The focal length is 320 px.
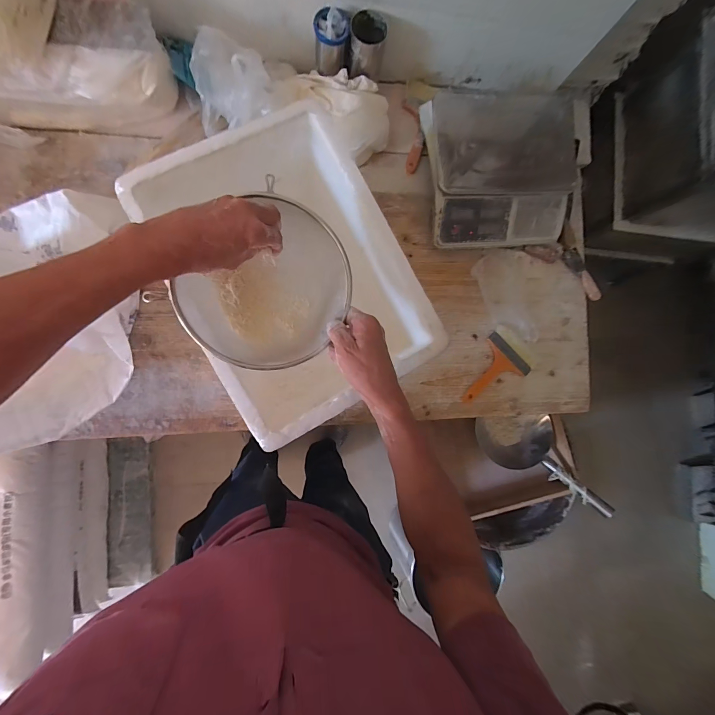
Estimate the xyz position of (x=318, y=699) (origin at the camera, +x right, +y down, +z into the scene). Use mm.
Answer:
(-23, 209, 199)

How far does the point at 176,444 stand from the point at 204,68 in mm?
1193

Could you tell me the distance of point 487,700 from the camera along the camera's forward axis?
23.7 cm

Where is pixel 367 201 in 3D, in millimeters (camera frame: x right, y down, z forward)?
(17, -246, 511)

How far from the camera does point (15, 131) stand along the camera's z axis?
629 mm

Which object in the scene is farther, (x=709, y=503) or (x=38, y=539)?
(x=709, y=503)

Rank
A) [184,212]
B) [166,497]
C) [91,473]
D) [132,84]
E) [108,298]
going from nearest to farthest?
[108,298]
[184,212]
[132,84]
[91,473]
[166,497]

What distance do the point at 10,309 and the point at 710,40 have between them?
4.946 feet

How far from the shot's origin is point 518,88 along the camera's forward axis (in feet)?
2.559

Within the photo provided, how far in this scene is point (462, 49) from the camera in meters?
0.736

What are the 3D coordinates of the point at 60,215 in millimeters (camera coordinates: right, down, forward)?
(-537, -257, 586)

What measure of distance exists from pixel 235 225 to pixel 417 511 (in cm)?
39.4

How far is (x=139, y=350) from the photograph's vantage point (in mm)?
682

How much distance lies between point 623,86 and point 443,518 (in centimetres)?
148.2

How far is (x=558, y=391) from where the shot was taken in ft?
2.702

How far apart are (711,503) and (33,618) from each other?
2649 mm

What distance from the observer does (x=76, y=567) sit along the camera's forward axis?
1043mm

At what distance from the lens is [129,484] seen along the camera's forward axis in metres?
1.246

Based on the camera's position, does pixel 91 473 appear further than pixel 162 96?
Yes

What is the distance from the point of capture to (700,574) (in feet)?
5.624

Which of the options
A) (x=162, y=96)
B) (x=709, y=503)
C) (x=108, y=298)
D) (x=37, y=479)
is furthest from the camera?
(x=709, y=503)

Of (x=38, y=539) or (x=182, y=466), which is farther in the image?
(x=182, y=466)
